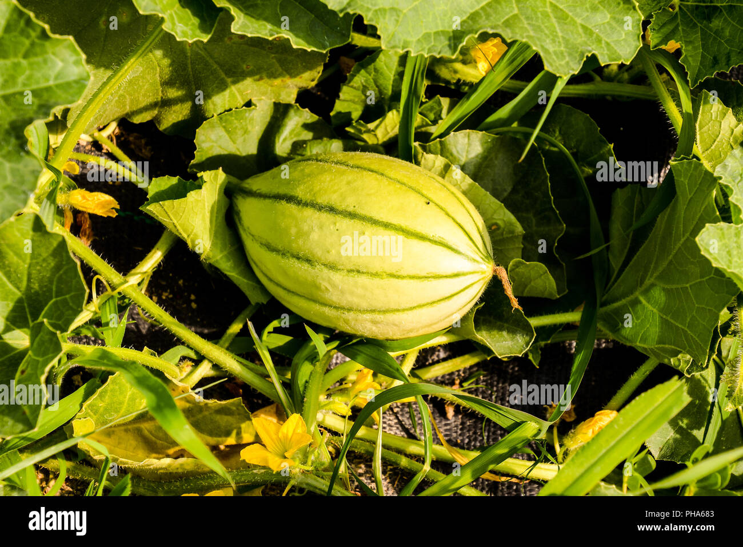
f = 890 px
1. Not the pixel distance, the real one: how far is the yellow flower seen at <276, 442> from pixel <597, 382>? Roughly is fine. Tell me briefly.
Straight line: 25 cm.
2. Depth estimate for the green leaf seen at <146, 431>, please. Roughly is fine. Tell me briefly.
58 cm.
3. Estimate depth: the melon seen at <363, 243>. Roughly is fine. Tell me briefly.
51 cm, roughly.
